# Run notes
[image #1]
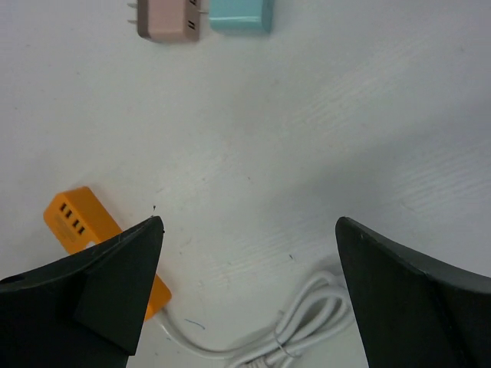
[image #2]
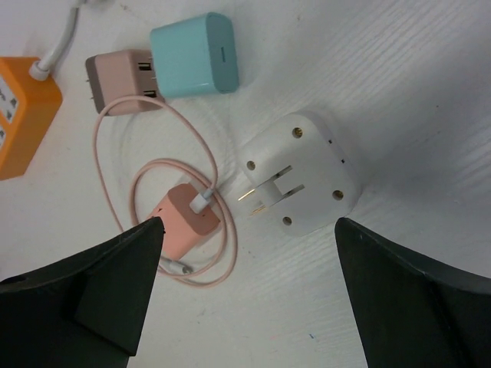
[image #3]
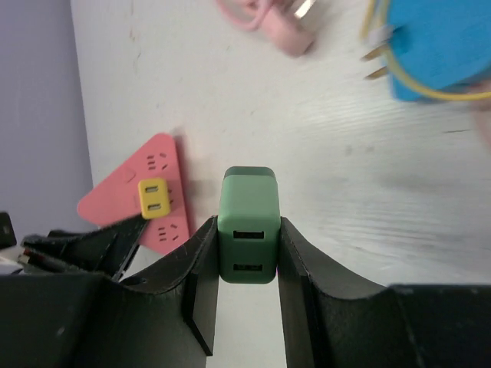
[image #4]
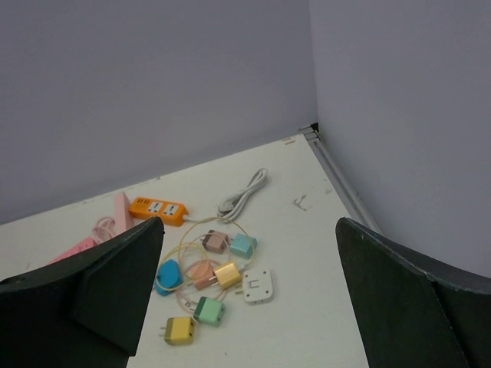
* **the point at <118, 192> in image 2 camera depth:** 10.9 inches.
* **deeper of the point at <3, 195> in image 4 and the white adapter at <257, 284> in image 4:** The point at <3, 195> in image 4.
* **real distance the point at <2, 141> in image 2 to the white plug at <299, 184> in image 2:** 11.7 inches.
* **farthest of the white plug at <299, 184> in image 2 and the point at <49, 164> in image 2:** The point at <49, 164> in image 2.
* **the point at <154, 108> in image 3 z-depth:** 16.2 inches.
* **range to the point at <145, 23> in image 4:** 25.7 inches.
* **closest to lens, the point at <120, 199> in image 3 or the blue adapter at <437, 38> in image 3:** The blue adapter at <437, 38> in image 3.
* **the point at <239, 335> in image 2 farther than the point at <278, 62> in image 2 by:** 3.7 inches.
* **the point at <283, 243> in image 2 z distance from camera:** 8.1 inches.
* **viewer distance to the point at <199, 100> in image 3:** 13.0 inches.
